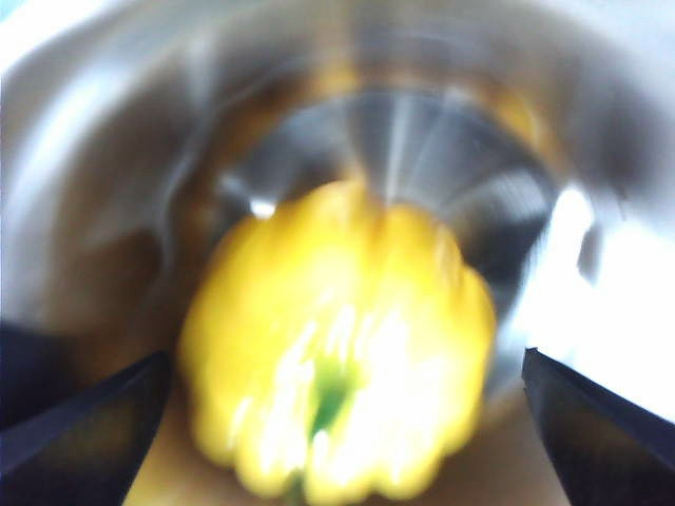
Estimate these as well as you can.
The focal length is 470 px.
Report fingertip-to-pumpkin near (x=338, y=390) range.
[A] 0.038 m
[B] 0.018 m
[B] 0.018 m
